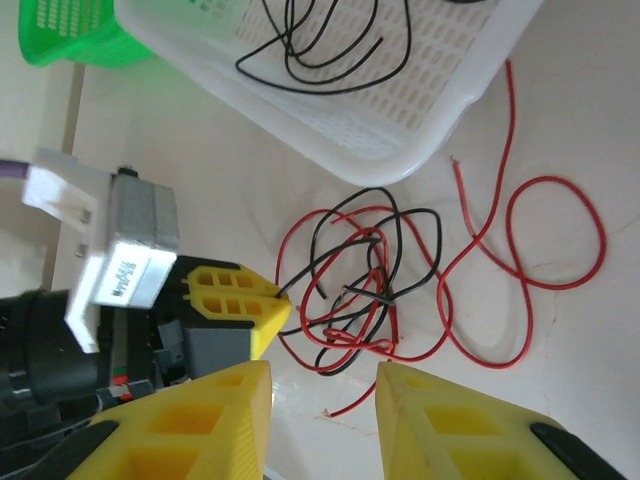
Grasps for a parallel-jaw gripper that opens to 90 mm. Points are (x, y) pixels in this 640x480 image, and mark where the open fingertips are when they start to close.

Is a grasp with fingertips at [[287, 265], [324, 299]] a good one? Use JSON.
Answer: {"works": true}

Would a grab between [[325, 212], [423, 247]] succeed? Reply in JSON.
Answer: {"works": false, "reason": "slips"}

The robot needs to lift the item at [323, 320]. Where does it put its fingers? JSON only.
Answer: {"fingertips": [[330, 236], [413, 293]]}

